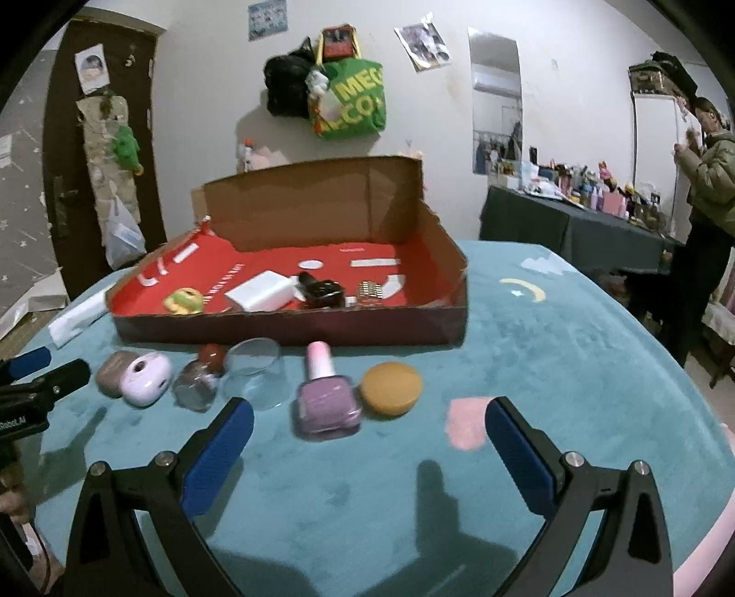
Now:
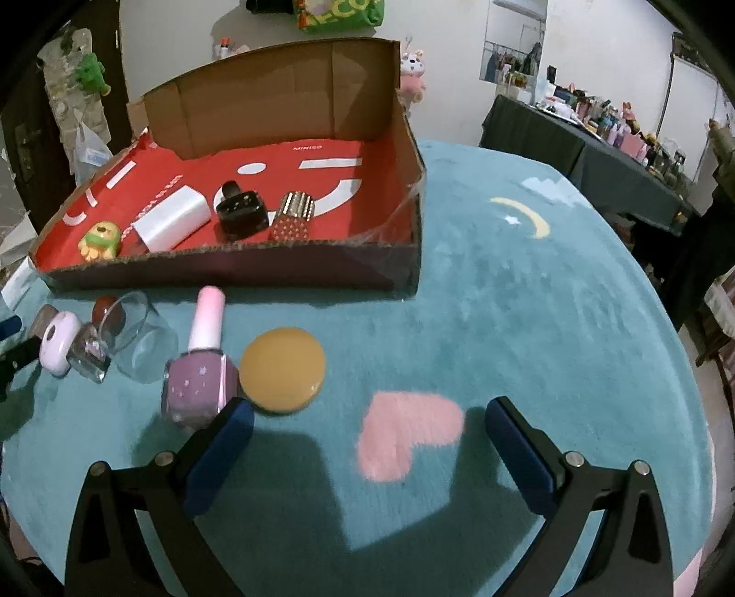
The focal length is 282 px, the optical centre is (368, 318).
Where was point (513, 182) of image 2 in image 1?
[514, 265]
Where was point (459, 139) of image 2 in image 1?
[463, 234]
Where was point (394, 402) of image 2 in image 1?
[465, 404]
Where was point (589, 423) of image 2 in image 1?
[596, 405]
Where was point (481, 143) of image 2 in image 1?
[481, 236]
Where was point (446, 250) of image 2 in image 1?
[476, 318]
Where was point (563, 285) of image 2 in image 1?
[560, 328]
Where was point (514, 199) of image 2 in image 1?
[516, 278]
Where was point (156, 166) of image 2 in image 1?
[217, 252]
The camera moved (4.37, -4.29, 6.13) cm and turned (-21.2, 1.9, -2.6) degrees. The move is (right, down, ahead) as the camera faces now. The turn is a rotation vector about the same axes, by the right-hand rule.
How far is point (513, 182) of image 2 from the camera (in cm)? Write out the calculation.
Match in image 1: (514, 265)
Lens distortion: too large to triangulate
Depth ≈ 26.4 cm
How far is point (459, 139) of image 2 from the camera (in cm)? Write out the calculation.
Match in image 1: (463, 234)
Lens distortion: too large to triangulate
Depth ≈ 110.6 cm
